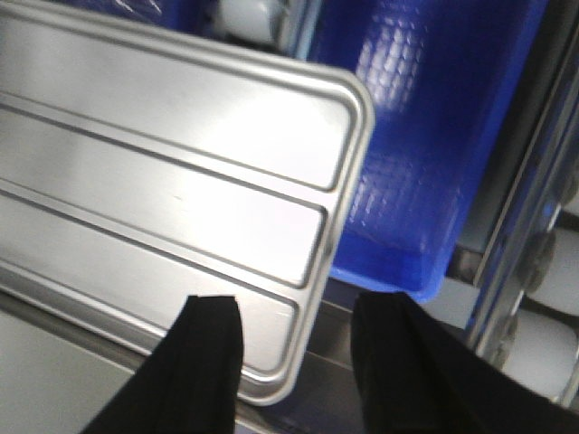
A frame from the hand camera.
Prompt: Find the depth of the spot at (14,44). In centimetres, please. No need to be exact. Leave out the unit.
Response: 19

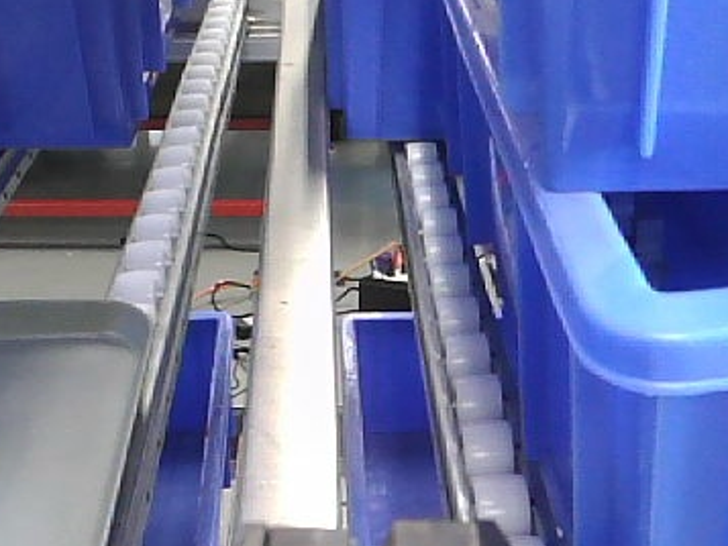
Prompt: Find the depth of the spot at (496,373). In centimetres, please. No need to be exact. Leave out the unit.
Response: 50

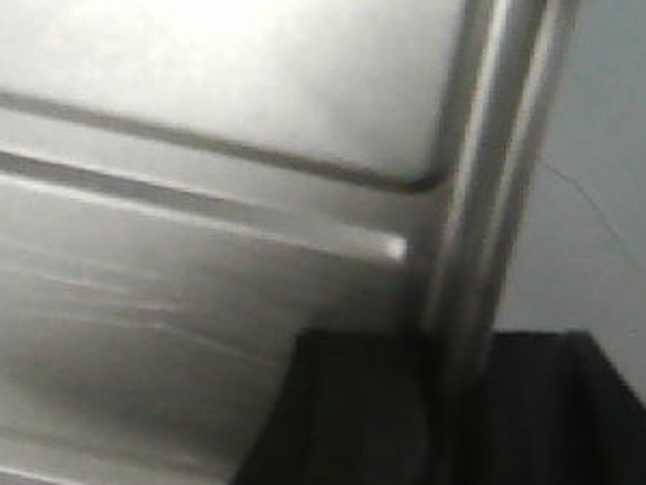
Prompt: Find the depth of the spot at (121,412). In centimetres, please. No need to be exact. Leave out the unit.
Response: 12

